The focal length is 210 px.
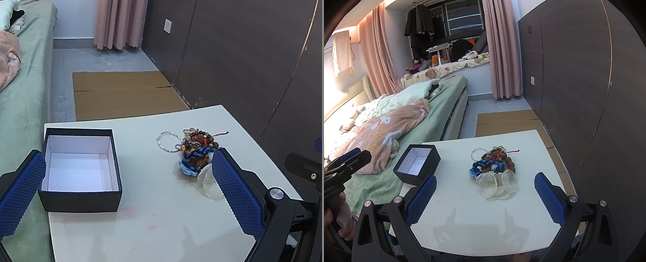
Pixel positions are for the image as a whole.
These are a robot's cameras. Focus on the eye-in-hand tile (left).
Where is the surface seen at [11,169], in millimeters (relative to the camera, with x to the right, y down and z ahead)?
(-239, 77, 278)

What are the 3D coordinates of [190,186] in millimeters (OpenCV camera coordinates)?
(53, 97, 354)

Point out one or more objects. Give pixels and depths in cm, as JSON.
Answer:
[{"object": "green sheet", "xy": [19, 85], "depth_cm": 44.0}]

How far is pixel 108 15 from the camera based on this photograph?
56.53 inches

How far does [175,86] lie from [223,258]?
1289 mm

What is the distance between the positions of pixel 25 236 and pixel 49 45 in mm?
849

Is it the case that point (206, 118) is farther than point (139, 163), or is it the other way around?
point (206, 118)

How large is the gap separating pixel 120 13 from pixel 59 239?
165.8cm

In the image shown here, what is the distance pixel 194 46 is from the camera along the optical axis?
1.19 metres

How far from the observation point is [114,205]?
0.27 m

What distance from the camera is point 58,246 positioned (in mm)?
221

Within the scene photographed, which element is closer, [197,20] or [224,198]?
[224,198]

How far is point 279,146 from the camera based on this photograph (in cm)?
77.2

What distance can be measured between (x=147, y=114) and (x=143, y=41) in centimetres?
98.2

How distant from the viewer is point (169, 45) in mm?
1434

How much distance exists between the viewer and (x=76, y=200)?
240 millimetres

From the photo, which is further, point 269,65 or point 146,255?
point 269,65

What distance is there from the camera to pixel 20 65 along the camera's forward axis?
49.9cm
